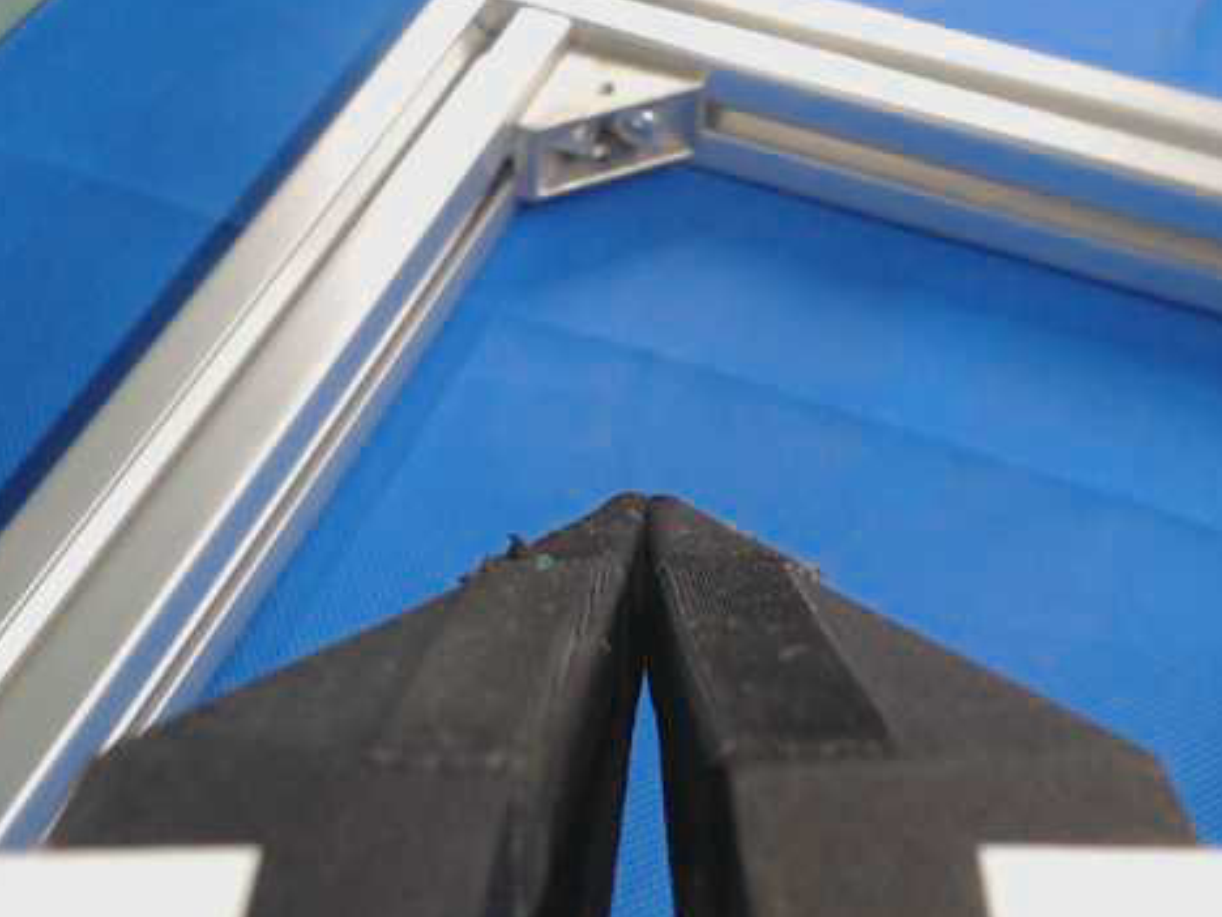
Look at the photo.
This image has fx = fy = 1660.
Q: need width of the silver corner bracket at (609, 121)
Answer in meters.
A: 0.025 meters
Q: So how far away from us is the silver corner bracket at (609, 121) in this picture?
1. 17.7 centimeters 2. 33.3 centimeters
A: 2
